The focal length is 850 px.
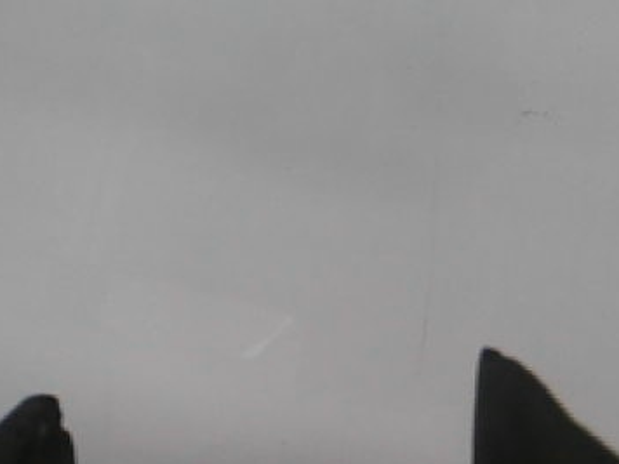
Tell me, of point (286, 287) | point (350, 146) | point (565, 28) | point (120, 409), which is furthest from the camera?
point (120, 409)

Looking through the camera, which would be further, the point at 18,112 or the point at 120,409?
the point at 120,409

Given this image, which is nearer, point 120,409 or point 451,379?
point 451,379

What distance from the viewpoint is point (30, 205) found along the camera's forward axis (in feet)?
1.14

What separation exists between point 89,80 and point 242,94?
0.06m

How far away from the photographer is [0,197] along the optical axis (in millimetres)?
348

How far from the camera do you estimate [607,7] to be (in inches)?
11.40

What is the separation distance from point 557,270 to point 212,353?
144mm

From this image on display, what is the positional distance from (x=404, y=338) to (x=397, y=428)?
4.5 centimetres

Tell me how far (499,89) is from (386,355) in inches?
4.64

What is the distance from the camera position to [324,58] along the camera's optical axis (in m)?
0.31

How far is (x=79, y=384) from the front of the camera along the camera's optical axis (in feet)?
1.26

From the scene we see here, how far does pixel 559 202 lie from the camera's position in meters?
0.32

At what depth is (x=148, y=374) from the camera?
1.232ft

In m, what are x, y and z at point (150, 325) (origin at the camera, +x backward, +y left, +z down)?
(-0.365, 0.068, 0.040)

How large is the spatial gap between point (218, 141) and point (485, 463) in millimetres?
229

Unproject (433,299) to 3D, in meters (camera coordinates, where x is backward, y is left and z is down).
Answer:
(-0.341, -0.049, 0.027)

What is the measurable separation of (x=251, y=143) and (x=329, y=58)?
4.4 cm

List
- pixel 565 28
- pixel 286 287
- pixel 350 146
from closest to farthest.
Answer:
pixel 565 28 → pixel 350 146 → pixel 286 287

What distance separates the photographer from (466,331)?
1.132ft

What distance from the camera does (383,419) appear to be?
36.8cm

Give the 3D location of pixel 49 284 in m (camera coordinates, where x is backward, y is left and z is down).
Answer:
(-0.363, 0.111, 0.022)

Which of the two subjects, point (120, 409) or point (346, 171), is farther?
point (120, 409)
